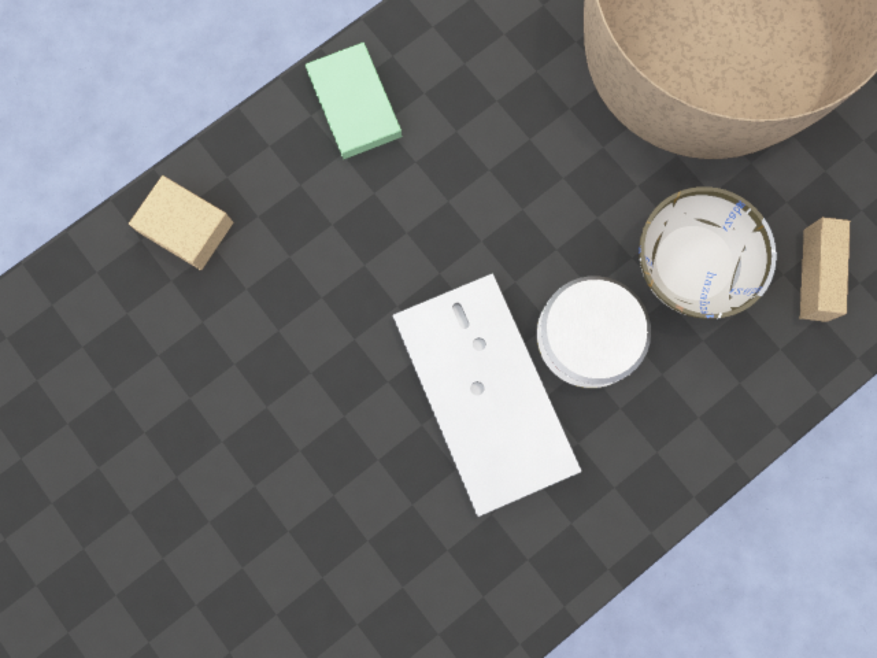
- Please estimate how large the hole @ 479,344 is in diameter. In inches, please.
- 0.4 inches.
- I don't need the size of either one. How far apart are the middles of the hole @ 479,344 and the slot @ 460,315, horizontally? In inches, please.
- 1.1 inches.
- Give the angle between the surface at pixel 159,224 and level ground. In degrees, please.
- 0°.
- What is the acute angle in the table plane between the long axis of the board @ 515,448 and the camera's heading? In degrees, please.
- 22°.
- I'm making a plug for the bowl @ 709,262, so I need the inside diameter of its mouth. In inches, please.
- 3.9 inches.
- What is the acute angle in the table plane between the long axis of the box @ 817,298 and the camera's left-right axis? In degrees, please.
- 83°.
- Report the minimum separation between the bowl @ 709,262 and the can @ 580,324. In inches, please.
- 0.4 inches.
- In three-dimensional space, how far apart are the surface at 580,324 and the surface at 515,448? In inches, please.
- 4.3 inches.
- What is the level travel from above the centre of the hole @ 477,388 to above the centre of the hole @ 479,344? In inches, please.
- 1.4 inches.
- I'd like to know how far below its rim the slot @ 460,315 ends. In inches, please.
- 0.4 inches.
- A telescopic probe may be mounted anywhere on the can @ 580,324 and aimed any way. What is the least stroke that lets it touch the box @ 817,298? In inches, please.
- 5.1 inches.
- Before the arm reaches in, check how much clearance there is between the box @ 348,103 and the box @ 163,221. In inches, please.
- 4.2 inches.
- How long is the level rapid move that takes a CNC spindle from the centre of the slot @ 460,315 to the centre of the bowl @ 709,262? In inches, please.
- 7.7 inches.
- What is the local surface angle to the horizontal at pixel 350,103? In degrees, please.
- 0°.
